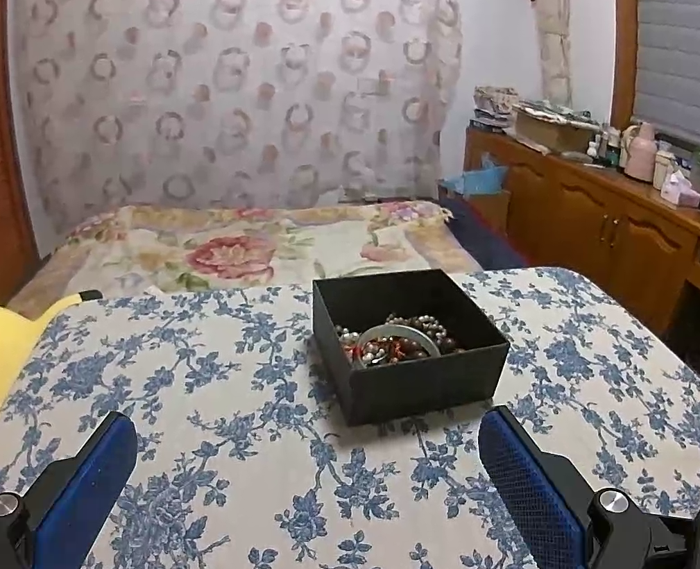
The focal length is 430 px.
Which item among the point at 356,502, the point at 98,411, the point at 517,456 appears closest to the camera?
the point at 517,456

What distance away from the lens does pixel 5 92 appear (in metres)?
0.84

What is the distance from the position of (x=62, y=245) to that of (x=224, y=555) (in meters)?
1.30

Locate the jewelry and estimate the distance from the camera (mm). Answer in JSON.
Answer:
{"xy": [395, 342], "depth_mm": 355}

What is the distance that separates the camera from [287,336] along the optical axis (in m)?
0.40

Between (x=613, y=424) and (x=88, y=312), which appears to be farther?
(x=88, y=312)

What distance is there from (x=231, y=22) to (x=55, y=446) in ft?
6.76

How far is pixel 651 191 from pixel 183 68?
2.11 metres

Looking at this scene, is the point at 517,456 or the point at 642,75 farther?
the point at 642,75

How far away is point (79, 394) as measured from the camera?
0.987 feet

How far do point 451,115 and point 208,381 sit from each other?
2.29 m

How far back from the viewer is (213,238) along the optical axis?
129.8cm

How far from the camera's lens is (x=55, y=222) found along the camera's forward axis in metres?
1.89

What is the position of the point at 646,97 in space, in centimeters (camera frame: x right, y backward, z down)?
(143.3, -152.7, -88.2)

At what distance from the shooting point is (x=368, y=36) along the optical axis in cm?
191.8

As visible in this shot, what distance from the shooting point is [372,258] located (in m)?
1.23

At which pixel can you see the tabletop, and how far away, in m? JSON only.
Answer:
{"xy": [239, 515], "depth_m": 0.228}

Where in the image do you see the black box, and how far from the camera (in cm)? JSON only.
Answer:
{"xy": [420, 387], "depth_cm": 29.9}

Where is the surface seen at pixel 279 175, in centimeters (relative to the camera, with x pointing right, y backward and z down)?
(-36.2, -215.3, -56.7)

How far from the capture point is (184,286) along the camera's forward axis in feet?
3.31
